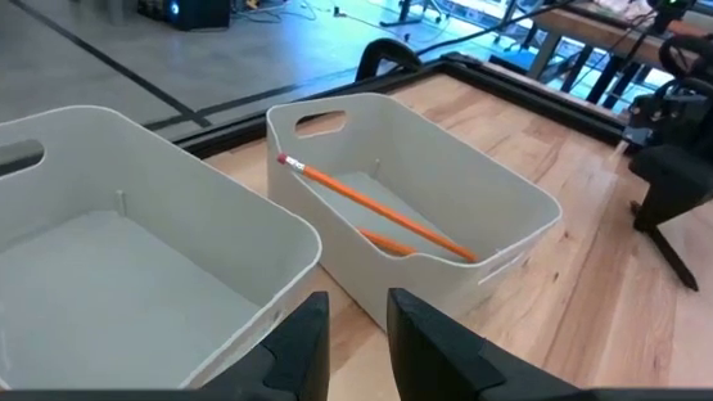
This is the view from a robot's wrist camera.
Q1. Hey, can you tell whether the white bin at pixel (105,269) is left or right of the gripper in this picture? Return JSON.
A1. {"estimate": "left"}

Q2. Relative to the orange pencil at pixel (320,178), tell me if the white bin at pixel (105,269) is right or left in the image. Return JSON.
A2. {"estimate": "left"}

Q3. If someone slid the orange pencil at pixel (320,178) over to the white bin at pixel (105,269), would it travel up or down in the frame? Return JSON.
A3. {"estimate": "down"}

